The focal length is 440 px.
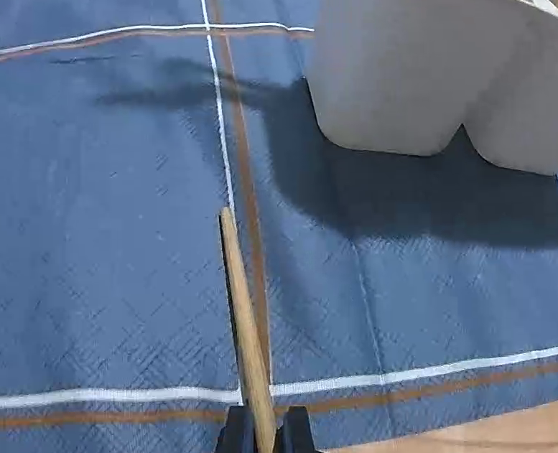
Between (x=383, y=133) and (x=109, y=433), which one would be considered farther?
(x=383, y=133)

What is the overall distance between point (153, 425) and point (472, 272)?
0.440 feet

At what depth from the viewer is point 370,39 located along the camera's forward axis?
0.144m

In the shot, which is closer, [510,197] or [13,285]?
[13,285]

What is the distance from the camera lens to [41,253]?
0.144 m

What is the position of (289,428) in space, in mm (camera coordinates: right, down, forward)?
(3, 49, 101)

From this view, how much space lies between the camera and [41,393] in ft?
0.381

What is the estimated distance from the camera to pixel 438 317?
154mm

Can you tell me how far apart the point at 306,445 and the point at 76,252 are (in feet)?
0.342

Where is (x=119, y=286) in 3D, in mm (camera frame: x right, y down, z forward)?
(-54, 19, 142)

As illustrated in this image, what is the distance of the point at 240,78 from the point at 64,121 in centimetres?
8.7

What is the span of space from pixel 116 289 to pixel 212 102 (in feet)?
0.335

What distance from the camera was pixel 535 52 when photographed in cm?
14.4

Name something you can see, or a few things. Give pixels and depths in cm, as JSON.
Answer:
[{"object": "long wooden chopstick", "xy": [248, 345], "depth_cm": 13.4}, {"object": "white two-compartment plastic holder", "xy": [459, 65], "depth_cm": 15.1}]

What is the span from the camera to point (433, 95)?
165 mm

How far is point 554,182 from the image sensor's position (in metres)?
0.217

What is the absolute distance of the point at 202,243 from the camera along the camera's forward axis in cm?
15.6

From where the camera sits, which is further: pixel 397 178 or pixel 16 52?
pixel 16 52
